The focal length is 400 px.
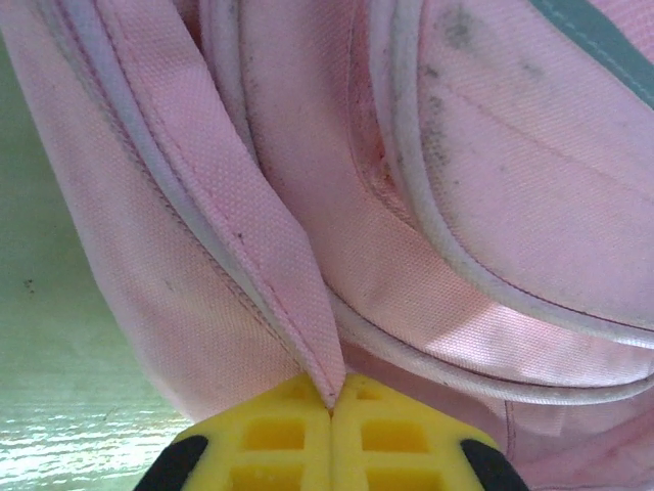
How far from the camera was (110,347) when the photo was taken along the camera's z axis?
11.0 cm

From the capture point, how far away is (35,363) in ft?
0.33

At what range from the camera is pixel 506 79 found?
0.09m

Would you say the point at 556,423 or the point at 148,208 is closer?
the point at 148,208

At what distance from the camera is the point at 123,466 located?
0.12 metres

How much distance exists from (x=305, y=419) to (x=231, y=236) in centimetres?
3.5

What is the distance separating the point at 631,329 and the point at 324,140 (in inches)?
3.79

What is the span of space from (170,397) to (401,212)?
75 mm

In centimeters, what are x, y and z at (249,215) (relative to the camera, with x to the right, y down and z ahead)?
(-1.4, -0.6, 7.5)

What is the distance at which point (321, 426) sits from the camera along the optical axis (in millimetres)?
68

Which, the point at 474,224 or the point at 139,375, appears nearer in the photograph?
the point at 474,224

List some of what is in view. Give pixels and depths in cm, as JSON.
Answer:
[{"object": "pockets", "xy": [480, 154], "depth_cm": 8.9}]

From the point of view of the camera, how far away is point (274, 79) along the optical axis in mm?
88

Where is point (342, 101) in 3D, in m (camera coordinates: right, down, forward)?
(0.004, -0.032, 0.090)

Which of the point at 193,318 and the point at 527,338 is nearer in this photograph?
the point at 193,318

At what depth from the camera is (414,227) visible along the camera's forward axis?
9.5 centimetres

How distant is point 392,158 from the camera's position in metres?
0.09
